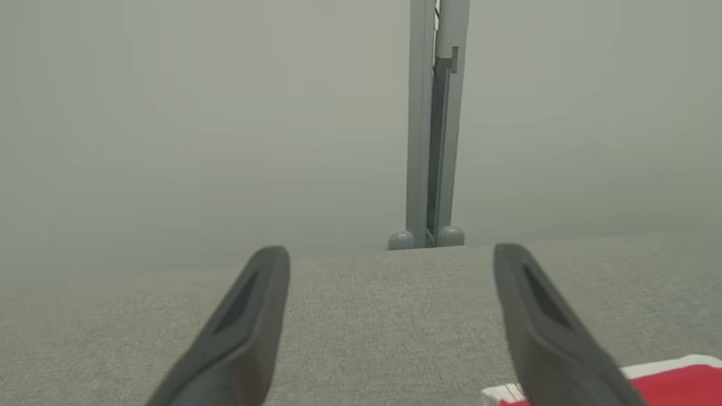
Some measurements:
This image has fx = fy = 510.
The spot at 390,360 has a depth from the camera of 31.6 cm.
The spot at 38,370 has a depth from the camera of 33.0 cm.
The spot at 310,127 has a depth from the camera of 68.9 cm.
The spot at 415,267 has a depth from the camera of 43.6 cm.
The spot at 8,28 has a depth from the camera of 62.2 cm.
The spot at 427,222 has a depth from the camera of 77.9 cm.
